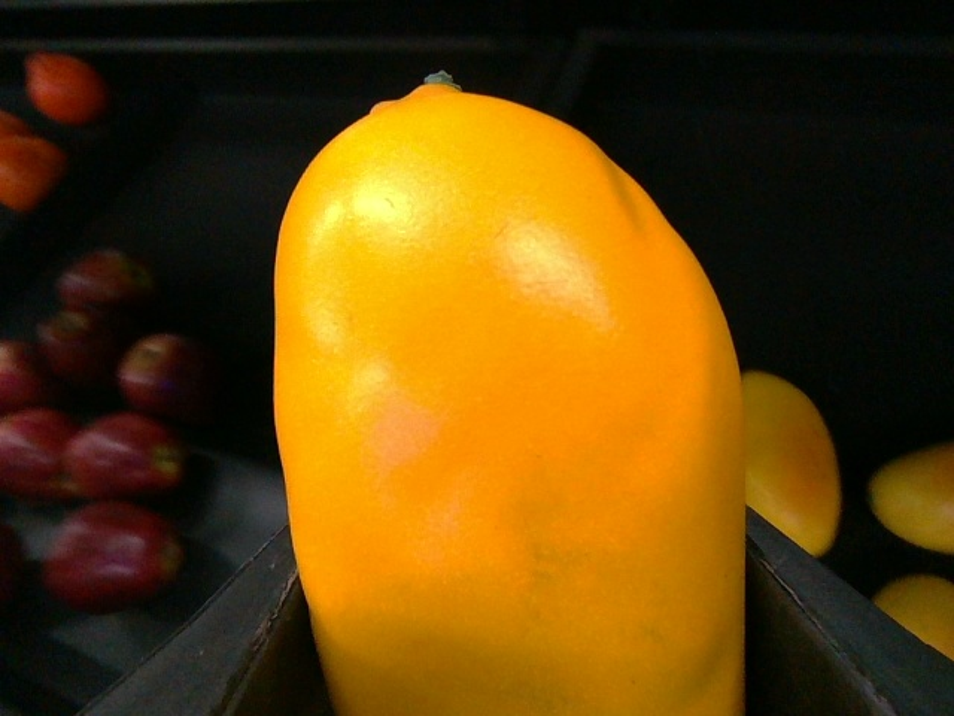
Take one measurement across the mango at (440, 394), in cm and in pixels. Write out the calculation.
Actual size ≈ 5.6 cm
Edge pixels: (275, 394), (741, 394)
Size in pixels = 741 - 275 = 466 px
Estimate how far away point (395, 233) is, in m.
0.065
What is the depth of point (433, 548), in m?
0.062
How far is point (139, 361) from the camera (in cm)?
48.5
